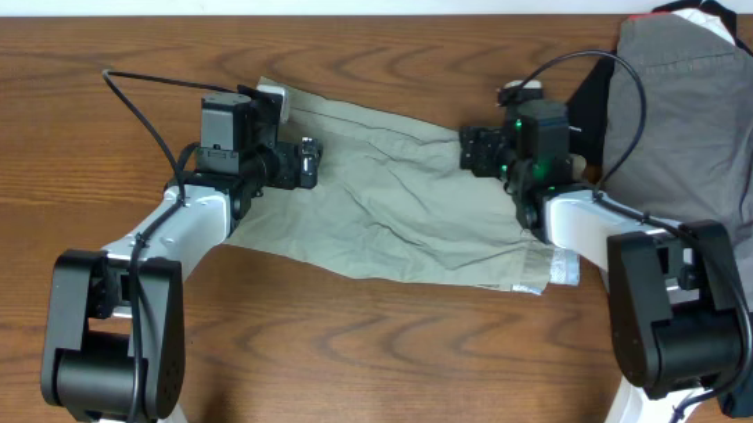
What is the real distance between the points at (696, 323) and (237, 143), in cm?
49.8
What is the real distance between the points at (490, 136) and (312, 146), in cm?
23.8
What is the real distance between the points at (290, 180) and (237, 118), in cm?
14.0
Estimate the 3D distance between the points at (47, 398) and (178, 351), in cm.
10.1
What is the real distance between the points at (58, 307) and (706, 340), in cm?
50.0
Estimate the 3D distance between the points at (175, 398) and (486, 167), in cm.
53.7
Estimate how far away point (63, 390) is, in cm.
47.7
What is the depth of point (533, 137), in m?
0.75
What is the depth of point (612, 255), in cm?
52.6
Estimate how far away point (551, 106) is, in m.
0.76
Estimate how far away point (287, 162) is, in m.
0.83
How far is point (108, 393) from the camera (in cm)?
47.5
